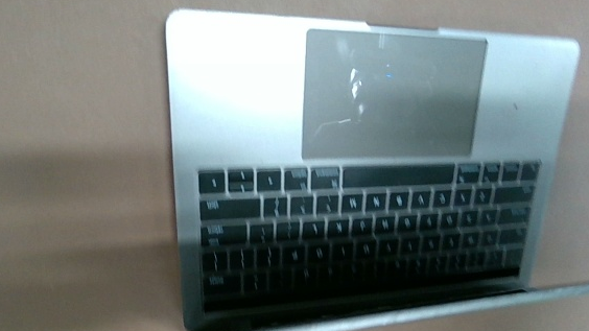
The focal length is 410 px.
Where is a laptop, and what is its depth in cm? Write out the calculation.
Position in the image: (364, 165)
Opposite edges: (381, 26), (396, 322)
Size in the image = √((396 - 381)² + (322 - 26)²) = 296 px
Physical size ≈ 22.2 cm
Depth = focal length × physical size / size in the image = 410 × 22.2 / 296 = 30.8 cm
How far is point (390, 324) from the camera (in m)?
0.339
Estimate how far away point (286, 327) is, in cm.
29.3
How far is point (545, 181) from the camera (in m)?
0.332
